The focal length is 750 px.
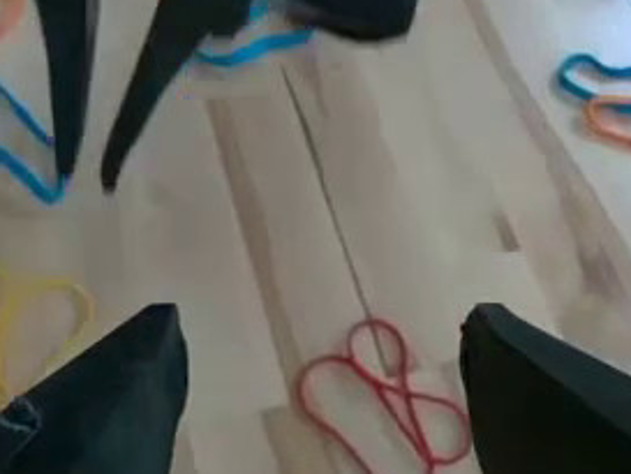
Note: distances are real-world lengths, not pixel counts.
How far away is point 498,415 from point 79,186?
0.916 ft

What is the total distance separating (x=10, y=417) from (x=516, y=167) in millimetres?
353

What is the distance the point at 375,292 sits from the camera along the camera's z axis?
0.346m

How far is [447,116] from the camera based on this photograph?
398mm

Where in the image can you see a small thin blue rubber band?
[3, 132]

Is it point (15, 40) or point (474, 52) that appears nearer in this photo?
point (15, 40)

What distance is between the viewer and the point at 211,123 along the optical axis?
366 mm

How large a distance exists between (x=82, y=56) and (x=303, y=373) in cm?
15.9

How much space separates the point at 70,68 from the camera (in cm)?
24.6

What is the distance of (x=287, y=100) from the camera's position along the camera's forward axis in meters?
0.381

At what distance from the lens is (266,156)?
36.4 centimetres

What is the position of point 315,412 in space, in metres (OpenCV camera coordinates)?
(-0.001, 0.073, 0.316)

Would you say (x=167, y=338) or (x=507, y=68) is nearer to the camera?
(x=167, y=338)

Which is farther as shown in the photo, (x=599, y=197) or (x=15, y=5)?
(x=599, y=197)

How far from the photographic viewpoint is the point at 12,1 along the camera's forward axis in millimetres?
372

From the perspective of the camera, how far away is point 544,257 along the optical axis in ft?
1.222

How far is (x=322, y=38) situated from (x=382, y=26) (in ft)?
0.533

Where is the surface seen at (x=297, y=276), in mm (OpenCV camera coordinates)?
(-9, 17, 341)
